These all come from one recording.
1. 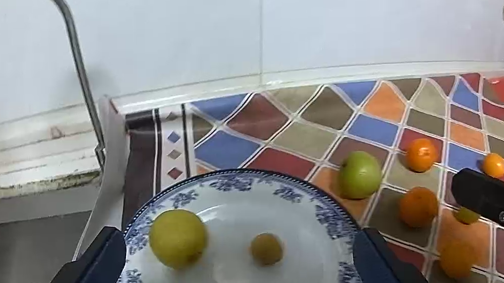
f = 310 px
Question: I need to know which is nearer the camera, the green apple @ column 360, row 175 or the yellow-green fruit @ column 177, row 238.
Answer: the yellow-green fruit

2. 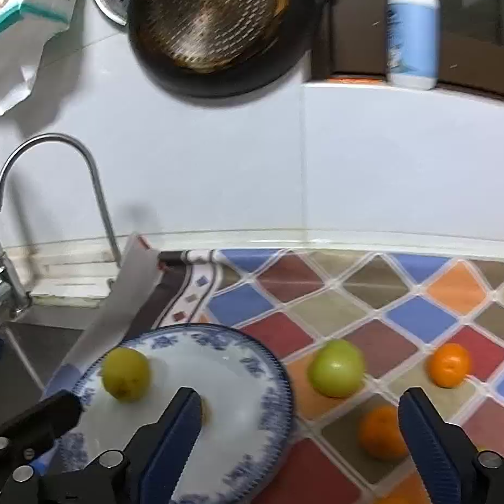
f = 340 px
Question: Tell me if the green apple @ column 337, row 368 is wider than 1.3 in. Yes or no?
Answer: yes

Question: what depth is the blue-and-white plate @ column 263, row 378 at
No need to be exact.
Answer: 11 in

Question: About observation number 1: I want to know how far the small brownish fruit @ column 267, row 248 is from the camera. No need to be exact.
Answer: 10 in

